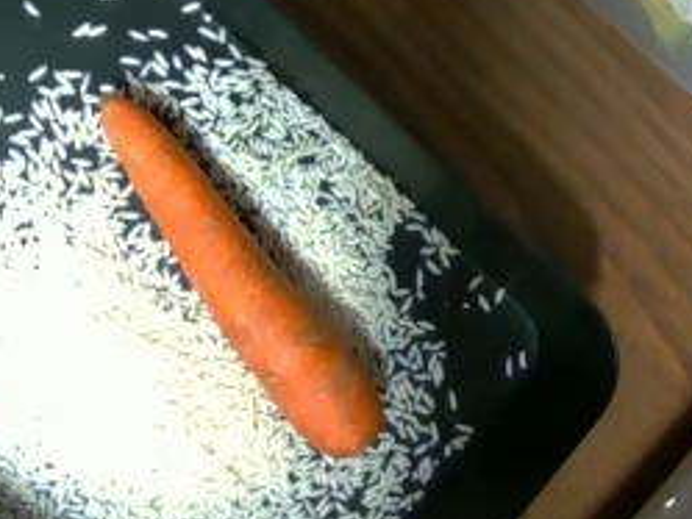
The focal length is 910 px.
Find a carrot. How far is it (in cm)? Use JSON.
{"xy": [290, 348], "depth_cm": 27.7}
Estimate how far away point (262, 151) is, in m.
0.30
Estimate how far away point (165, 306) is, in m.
0.30
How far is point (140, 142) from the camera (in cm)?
28.1
